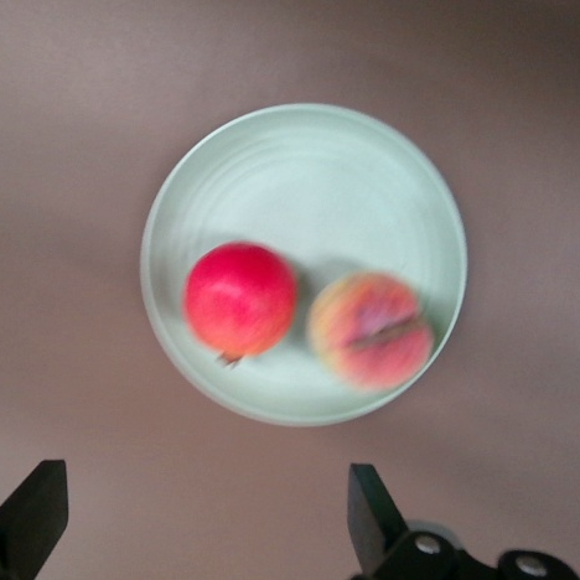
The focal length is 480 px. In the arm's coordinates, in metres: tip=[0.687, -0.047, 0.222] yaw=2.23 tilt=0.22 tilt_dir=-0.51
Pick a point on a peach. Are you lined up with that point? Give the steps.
Peach: pixel (371, 335)
Going straight down, the gripper lands at: (272, 343)
Error right in the picture ≈ 0.062 m
Error up in the picture ≈ 0.011 m
Picture right, in the arm's axes = (cos(yaw), sin(yaw)) = (cos(2.23), sin(2.23)) = (-0.612, 0.790)
Picture up, in the arm's axes = (-sin(yaw), cos(yaw)) = (-0.790, -0.612)
Move = error right × picture right + error up × picture up = 0.062 × (-0.612, 0.790) + 0.011 × (-0.790, -0.612) = (-0.047, 0.042) m
New position = tip + move = (0.687, -0.047) + (-0.047, 0.042) = (0.640, -0.005) m
Distance to move = √((-0.047)² + 0.042²) = 0.063 m
Lined up (within 0.02 m)? 0.063 ≥ 0.02, so no
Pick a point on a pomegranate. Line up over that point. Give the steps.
Pomegranate: pixel (242, 291)
Going straight down, the gripper lands at: (272, 343)
Error right in the picture ≈ -0.017 m
Error up in the picture ≈ 0.036 m
Picture right, in the arm's axes = (cos(yaw), sin(yaw)) = (cos(2.23), sin(2.23)) = (-0.612, 0.790)
Picture up, in the arm's axes = (-sin(yaw), cos(yaw)) = (-0.790, -0.612)
Move = error right × picture right + error up × picture up = -0.017 × (-0.612, 0.790) + 0.036 × (-0.790, -0.612) = (-0.018, -0.035) m
New position = tip + move = (0.687, -0.047) + (-0.018, -0.035) = (0.669, -0.082) m
Distance to move = √((-0.018)² + (-0.035)²) = 0.039 m
Lined up before the move (within 0.02 m)? 0.039 ≥ 0.02, so no
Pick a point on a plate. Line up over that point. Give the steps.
Plate: pixel (316, 182)
Going straight down, the gripper lands at: (272, 343)
Error right in the picture ≈ 0.024 m
Error up in the picture ≈ 0.103 m
Picture right, in the arm's axes = (cos(yaw), sin(yaw)) = (cos(2.23), sin(2.23)) = (-0.612, 0.790)
Picture up, in the arm's axes = (-sin(yaw), cos(yaw)) = (-0.790, -0.612)
Move = error right × picture right + error up × picture up = 0.024 × (-0.612, 0.790) + 0.103 × (-0.790, -0.612) = (-0.096, -0.044) m
New position = tip + move = (0.687, -0.047) + (-0.096, -0.044) = (0.591, -0.091) m
Distance to move = √((-0.096)² + (-0.044)²) = 0.106 m
Lined up before the move (within 0.02 m)? 0.106 ≥ 0.02, so no
